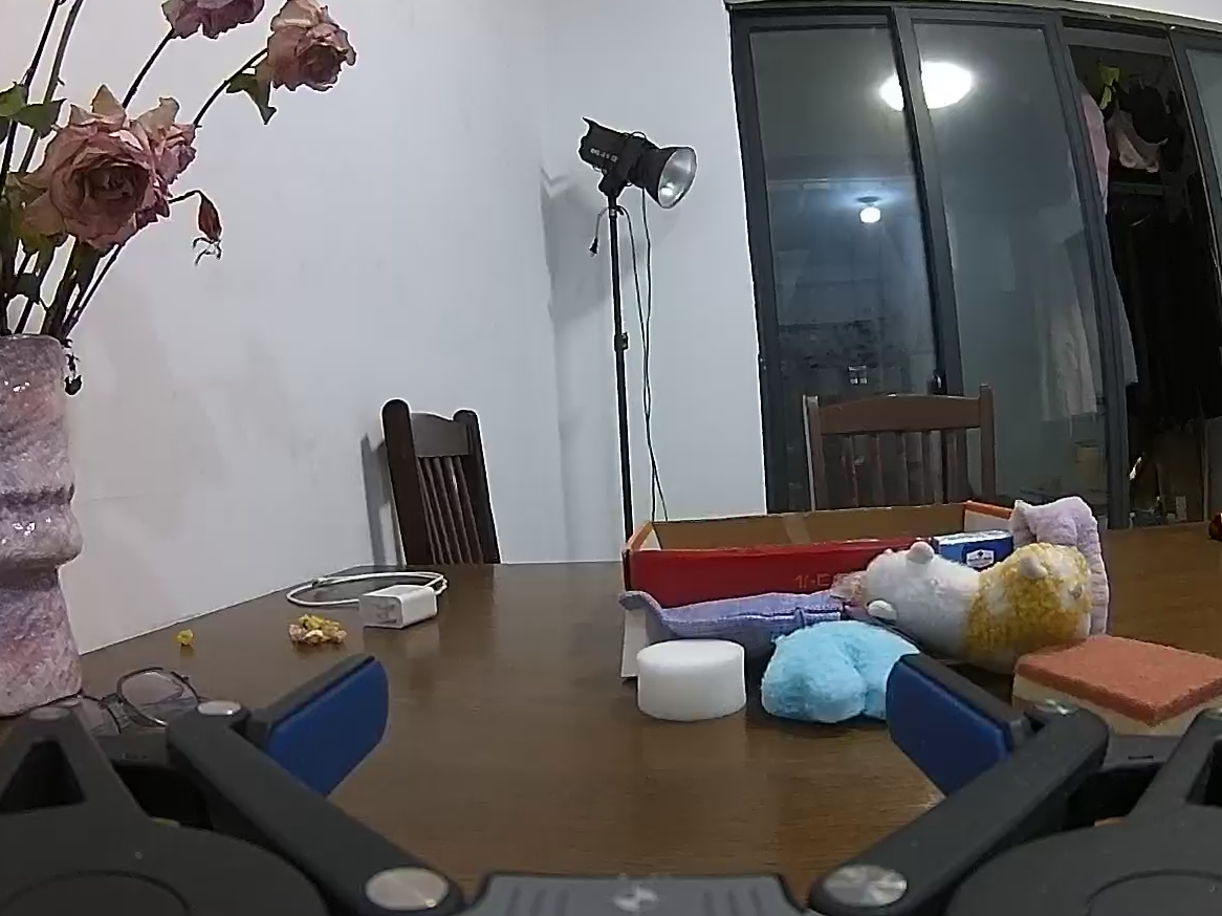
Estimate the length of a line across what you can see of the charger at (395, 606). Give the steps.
Physical size ~ 7.0 cm
Opposite edges: (359, 609), (437, 604)
Size in the image = sqrt((437 - 359)**2 + (609 - 604)**2) = 78 px
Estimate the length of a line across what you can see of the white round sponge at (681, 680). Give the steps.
Physical size ~ 5.8 cm
Opposite edges: (636, 682), (746, 679)
Size in the image = sqrt((746 - 636)**2 + (682 - 679)**2) = 110 px
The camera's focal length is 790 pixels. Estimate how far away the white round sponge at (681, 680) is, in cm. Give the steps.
Distance from the camera = focal length * physical size / size in the image = 790 * 5.8 / 110 = 41.7 cm
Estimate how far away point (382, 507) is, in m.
1.17
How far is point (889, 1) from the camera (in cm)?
217.1
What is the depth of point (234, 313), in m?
0.79
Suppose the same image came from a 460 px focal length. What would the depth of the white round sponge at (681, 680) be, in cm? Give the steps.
Distance from the camera = focal length * physical size / size in the image = 460 * 5.8 / 110 = 24.3 cm
